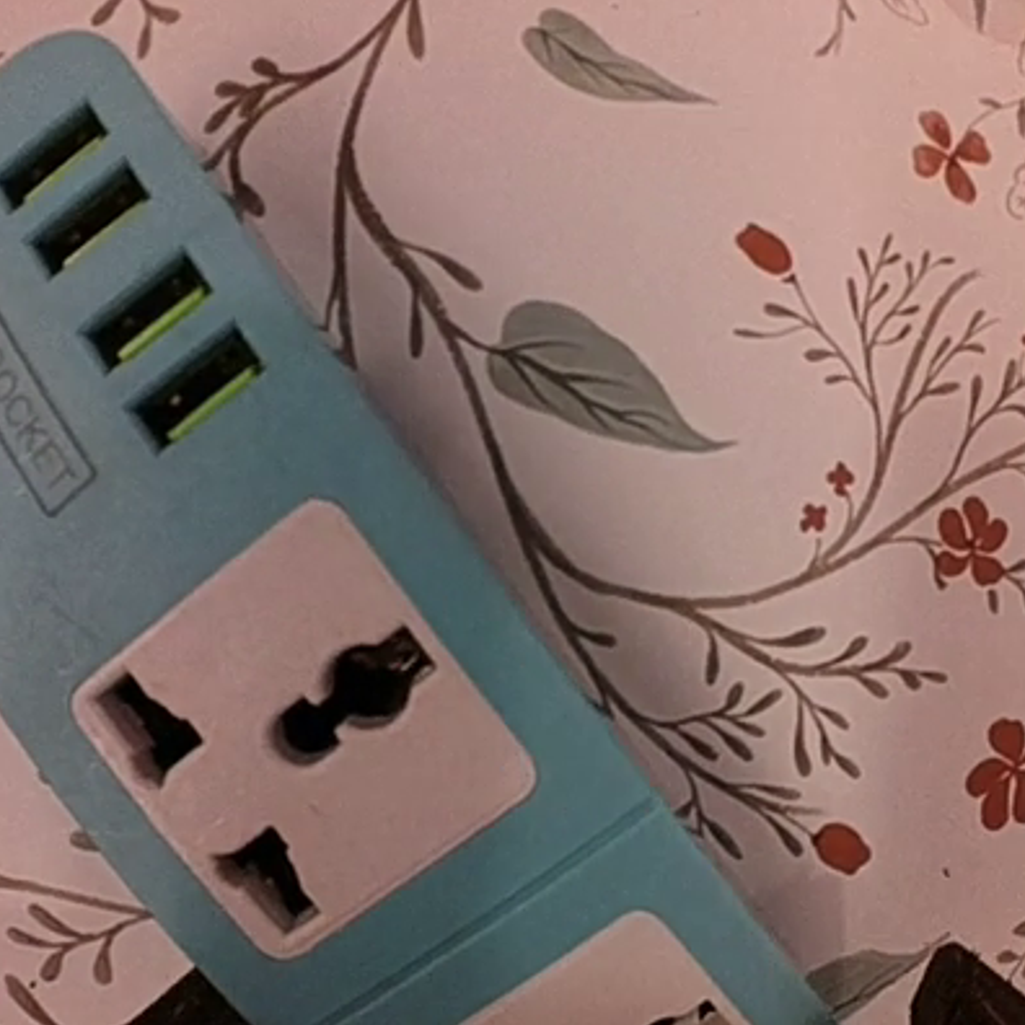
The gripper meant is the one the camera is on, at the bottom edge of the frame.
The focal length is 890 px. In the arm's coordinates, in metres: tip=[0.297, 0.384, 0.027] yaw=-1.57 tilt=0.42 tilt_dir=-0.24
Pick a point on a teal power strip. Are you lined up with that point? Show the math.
Teal power strip: at (257, 638)
Going straight down, the gripper lands at: (581, 1009)
Error right in the image ~ -0.029 m
Error up in the image ~ 0.047 m
Image right, in the arm's axes = (cos(yaw), sin(yaw)) = (cos(-1.57), sin(-1.57)) = (0.001, -1.000)
Image up, in the arm's axes = (-sin(yaw), cos(yaw)) = (1.000, 0.001)
Move = error right * image right + error up * image up = -0.029 * (0.001, -1.000) + 0.047 * (1.000, 0.001) = (0.047, 0.029) m
Target = tip + move = (0.297, 0.384) + (0.047, 0.029) = (0.344, 0.413) m
Length of the move = sqrt(0.047**2 + 0.029**2) = 0.055 m
Lined up (within 0.02 m)? 0.055 >= 0.02, so no
